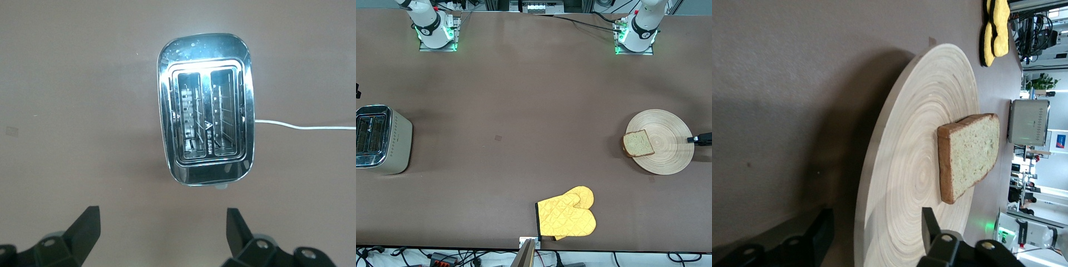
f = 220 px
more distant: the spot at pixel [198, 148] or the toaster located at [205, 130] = spot at pixel [198, 148]
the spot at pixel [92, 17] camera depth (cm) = 48.9
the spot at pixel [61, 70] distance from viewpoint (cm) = 50.8
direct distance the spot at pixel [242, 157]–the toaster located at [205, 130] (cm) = 7.9
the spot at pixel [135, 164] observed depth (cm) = 55.2
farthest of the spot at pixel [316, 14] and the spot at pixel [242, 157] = spot at pixel [316, 14]
